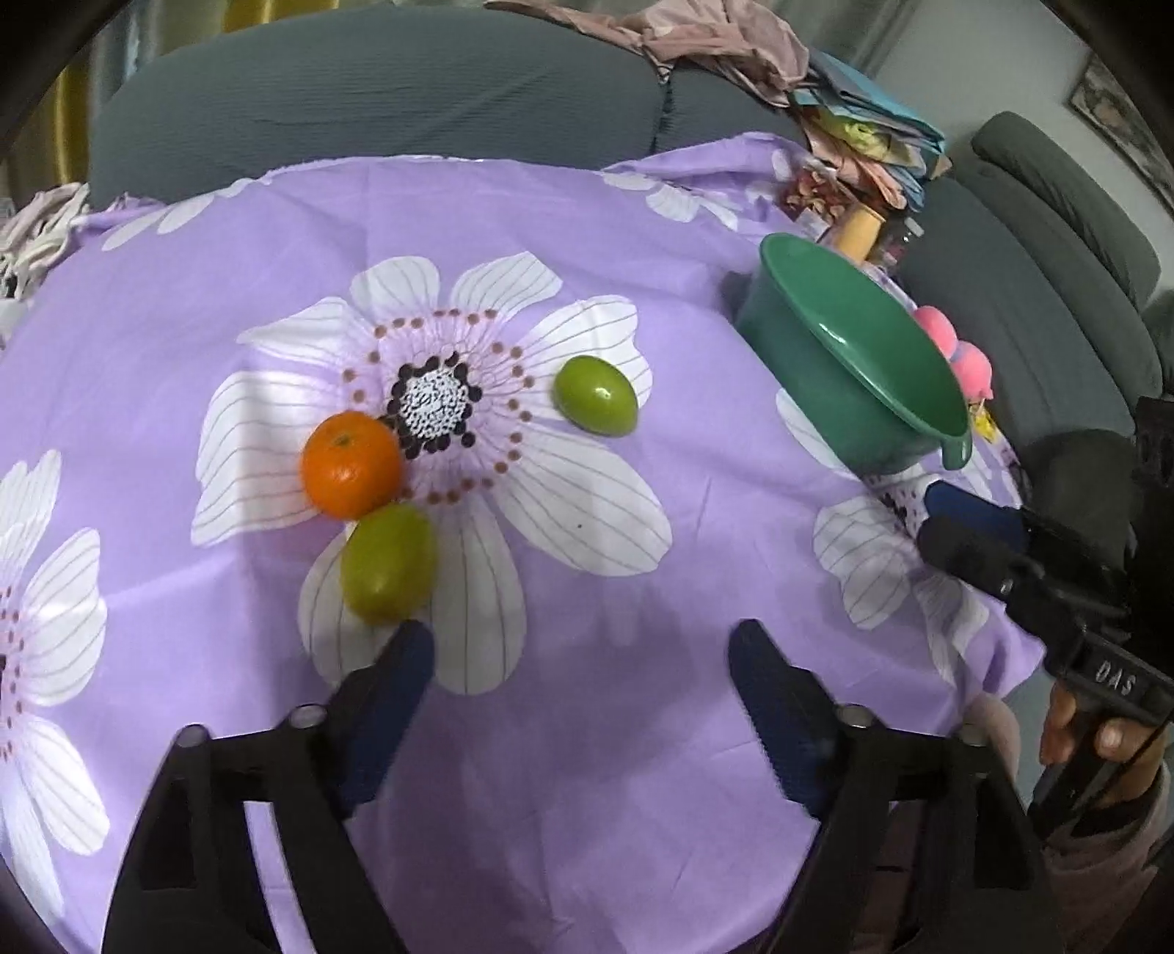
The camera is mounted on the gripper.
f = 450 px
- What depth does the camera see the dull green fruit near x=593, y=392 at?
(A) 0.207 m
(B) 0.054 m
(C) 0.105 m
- A
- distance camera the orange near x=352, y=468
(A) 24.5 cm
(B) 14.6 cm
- B
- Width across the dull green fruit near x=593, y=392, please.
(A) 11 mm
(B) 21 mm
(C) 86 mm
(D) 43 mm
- D
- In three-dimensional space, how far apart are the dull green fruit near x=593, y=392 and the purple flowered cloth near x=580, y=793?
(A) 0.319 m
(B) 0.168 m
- B
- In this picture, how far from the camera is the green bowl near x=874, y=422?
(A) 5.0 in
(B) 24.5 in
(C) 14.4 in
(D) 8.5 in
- D
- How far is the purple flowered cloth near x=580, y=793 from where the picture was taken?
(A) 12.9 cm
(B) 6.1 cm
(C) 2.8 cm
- A
